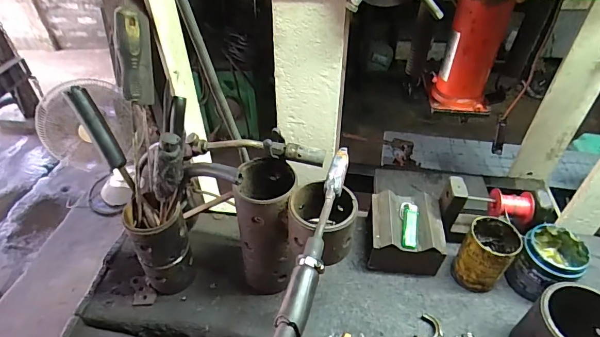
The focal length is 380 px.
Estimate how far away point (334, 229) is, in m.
0.456
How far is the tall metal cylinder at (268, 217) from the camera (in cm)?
59.0
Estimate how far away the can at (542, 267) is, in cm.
62.4
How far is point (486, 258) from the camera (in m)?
0.589
